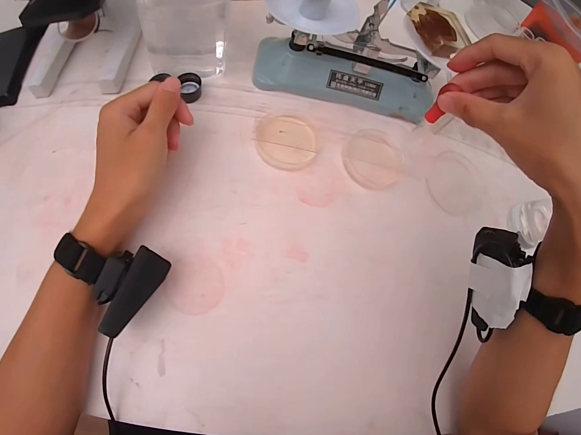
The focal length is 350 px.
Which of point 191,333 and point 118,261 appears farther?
point 191,333

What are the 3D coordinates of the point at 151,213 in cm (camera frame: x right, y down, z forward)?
(-12.0, -0.6, 28.6)

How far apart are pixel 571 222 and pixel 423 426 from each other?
0.249 metres

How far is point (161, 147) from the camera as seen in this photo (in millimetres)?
236

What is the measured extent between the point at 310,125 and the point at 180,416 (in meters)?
0.291

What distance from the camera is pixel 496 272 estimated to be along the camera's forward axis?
0.194 metres

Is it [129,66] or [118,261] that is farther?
[129,66]

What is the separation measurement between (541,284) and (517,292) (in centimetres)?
2.2

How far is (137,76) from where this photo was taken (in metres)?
0.312

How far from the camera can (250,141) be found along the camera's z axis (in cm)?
31.8

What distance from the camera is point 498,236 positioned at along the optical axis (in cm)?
20.3

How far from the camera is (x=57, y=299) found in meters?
0.198

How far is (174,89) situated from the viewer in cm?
24.7

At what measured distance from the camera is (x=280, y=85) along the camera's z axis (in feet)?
1.084

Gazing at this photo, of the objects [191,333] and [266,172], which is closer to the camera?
[191,333]

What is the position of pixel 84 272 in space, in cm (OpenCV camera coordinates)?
(-14.5, 3.4, 21.3)

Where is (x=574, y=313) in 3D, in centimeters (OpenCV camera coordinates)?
(18.5, 5.3, 16.4)

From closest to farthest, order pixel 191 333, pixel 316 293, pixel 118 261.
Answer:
pixel 118 261 < pixel 191 333 < pixel 316 293

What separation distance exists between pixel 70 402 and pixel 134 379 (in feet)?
0.201

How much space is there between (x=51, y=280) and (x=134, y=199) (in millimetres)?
87

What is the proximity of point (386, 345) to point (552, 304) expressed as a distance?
6.41 inches

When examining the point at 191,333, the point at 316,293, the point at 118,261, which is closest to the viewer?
the point at 118,261

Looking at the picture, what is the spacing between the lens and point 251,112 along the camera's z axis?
327 millimetres
